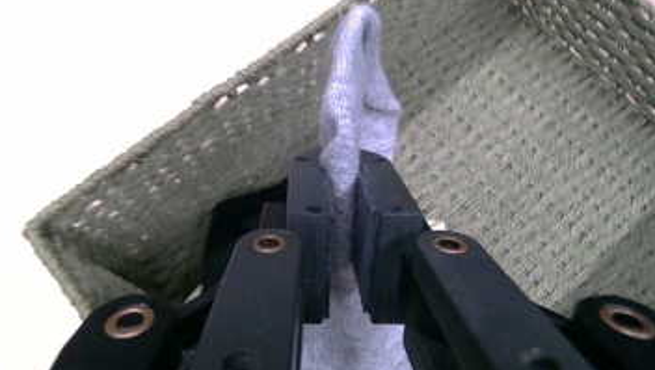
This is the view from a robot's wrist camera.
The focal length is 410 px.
(1) How much farther from the camera is the spot at pixel (10,90) than the spot at pixel (328,164)?
Solution: Around 21.6cm.
(2) How far is the spot at pixel (214,203) from me, looking through this camera?
Solution: Around 28.9cm.
(3) Estimate the distance that separates the spot at pixel (624,162) and the spot at pixel (466,164).
Solution: Around 12.1cm.
(4) Straight-line distance, the spot at pixel (467,71) to the spot at pixel (214,203)?
Solution: Around 22.9cm.
